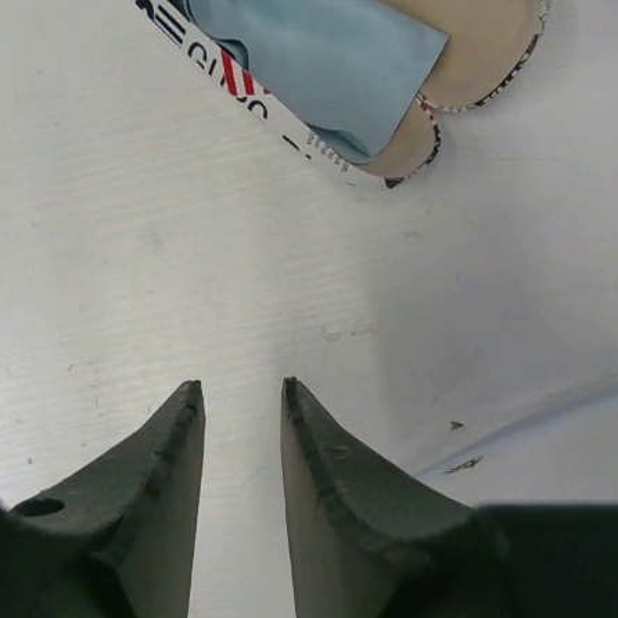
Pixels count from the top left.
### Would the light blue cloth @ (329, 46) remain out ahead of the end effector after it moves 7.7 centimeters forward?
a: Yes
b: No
a

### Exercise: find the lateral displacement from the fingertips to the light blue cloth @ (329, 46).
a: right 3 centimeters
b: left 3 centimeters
a

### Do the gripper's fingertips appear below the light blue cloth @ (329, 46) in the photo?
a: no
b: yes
b

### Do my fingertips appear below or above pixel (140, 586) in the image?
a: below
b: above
b

